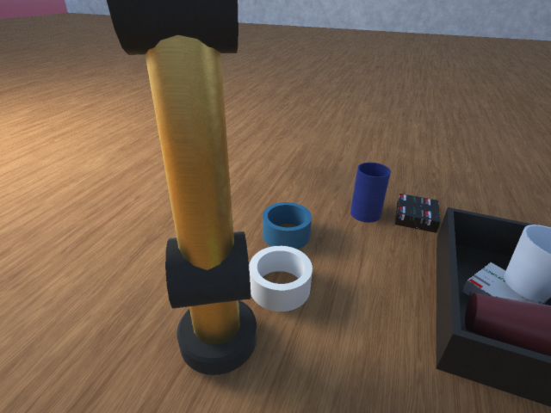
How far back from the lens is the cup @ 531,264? 49.3 cm
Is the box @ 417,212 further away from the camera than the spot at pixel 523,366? yep
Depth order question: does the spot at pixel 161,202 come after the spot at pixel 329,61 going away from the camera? nope
